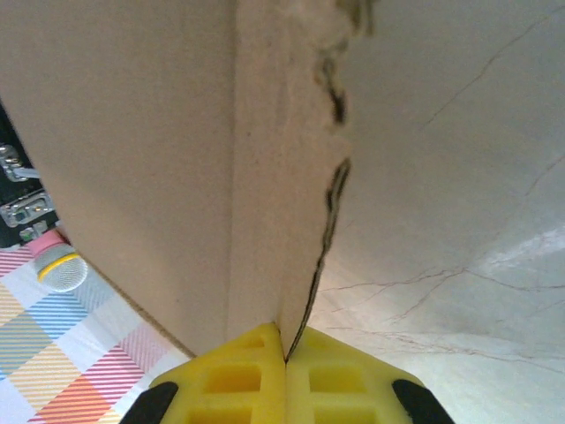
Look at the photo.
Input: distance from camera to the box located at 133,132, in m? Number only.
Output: 0.150
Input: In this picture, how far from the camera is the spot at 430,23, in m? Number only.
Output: 0.076
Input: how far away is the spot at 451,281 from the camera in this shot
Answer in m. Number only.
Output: 0.110
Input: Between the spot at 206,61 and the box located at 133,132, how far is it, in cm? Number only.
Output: 5.7
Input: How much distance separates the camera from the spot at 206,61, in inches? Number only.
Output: 4.4
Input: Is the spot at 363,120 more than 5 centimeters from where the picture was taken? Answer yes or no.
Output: Yes
